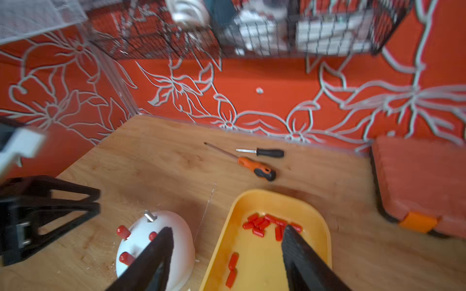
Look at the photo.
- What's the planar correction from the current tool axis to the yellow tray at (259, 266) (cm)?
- 5.6 cm right, 23.0 cm down.
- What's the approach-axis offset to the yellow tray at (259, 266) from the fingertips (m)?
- 0.107 m.
